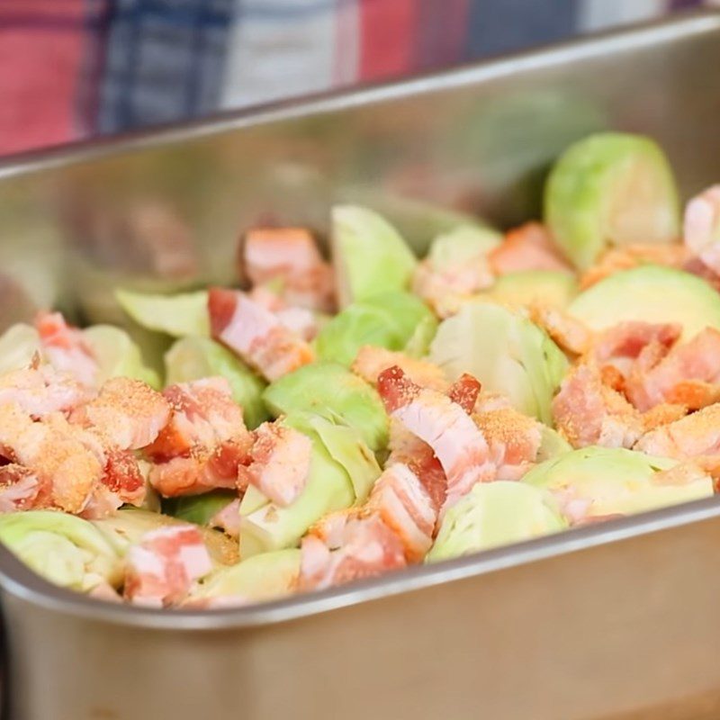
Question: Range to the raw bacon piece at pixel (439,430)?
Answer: ~47 centimeters.

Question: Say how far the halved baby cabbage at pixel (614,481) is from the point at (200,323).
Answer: ~14 centimeters.

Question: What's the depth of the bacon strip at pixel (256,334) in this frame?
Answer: ~54 centimeters.

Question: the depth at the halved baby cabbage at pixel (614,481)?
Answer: ~46 centimeters.

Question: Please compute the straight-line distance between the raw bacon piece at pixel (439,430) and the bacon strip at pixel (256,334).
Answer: ~8 centimeters.

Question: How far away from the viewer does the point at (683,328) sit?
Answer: ~53 centimeters.

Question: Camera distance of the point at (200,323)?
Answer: ~55 centimeters.

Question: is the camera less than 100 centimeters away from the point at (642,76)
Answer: Yes.

